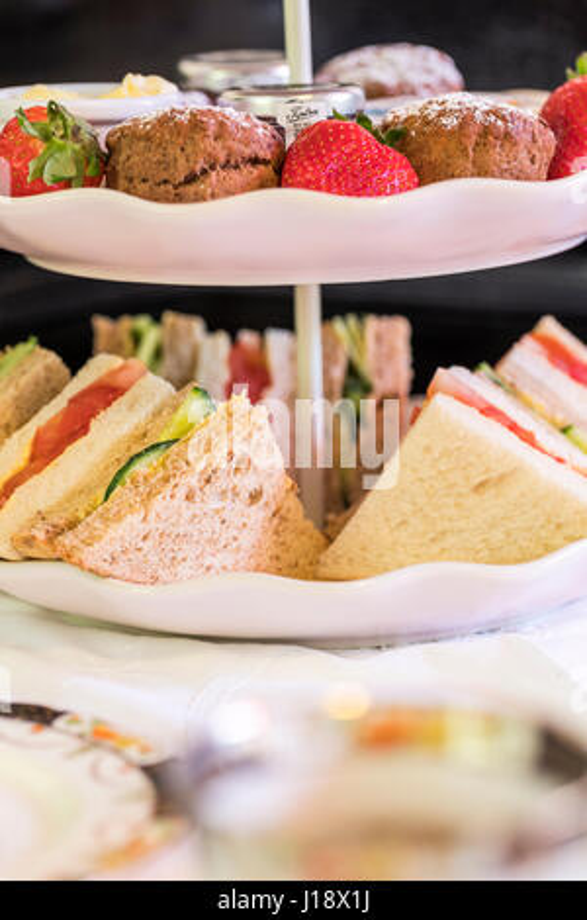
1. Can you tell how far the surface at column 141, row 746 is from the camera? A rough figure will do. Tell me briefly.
About 59 cm from the camera.
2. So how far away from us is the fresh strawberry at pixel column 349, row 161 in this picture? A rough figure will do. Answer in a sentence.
That's 62 cm.
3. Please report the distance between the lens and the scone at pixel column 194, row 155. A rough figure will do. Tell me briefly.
About 62 cm.
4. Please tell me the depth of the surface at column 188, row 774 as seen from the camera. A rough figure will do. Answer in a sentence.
I'd estimate 57 cm.
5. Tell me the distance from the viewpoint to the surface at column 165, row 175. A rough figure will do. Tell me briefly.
Roughly 62 cm.
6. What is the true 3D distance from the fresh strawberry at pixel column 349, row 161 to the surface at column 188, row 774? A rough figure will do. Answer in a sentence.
It's about 22 cm.
